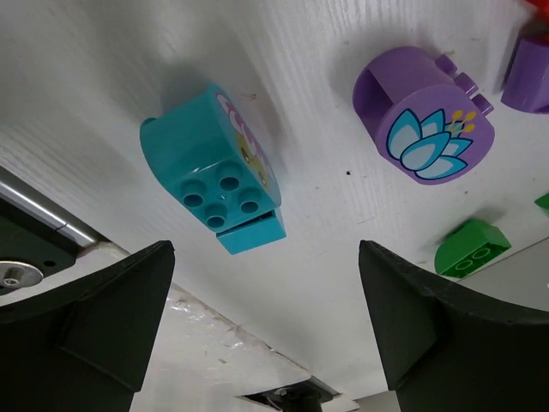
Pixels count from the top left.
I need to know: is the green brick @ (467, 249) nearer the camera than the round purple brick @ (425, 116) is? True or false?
False

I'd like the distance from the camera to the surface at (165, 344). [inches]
12.6 in, roughly.

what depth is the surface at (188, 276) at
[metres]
Around 0.246 m.

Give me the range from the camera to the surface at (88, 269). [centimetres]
Close to 21.5 cm.

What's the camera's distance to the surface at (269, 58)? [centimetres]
I'd estimate 13.4 cm.

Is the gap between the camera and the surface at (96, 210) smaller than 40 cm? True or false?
True

